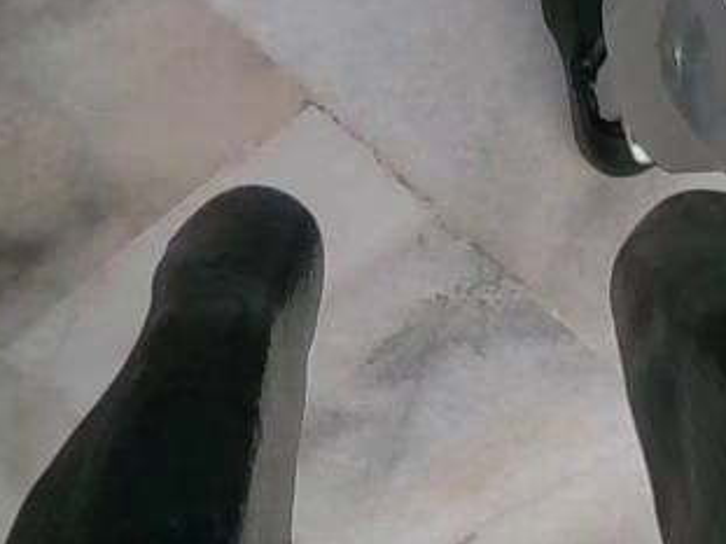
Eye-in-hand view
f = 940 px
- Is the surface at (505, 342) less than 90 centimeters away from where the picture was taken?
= Yes.
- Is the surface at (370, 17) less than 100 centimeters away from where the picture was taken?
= Yes.
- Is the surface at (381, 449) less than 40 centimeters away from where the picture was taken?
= No.
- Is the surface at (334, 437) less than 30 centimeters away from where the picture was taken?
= No.
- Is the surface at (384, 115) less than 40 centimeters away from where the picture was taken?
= No.
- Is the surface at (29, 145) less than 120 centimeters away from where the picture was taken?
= Yes.
